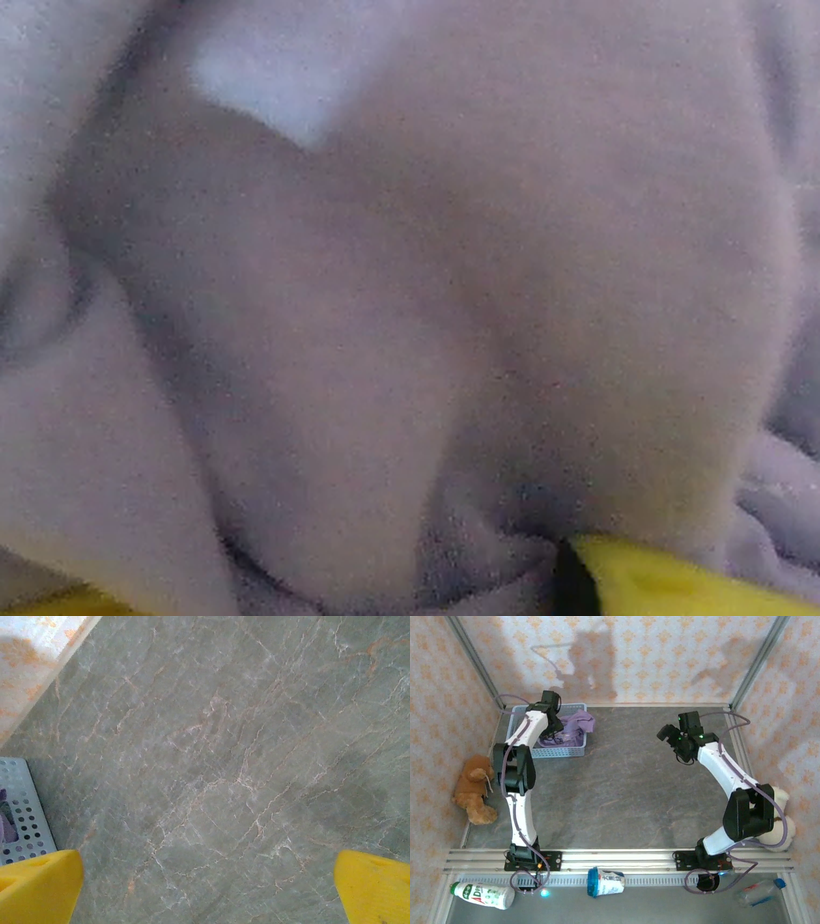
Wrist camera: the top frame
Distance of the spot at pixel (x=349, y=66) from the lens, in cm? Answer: about 5.9 cm
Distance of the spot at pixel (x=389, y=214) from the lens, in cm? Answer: about 6.9 cm
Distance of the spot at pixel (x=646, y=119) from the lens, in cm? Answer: about 6.8 cm
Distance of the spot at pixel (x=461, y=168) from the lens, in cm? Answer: about 6.6 cm
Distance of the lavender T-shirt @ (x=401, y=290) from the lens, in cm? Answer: about 7.3 cm
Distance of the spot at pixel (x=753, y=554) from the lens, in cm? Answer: about 9.8 cm
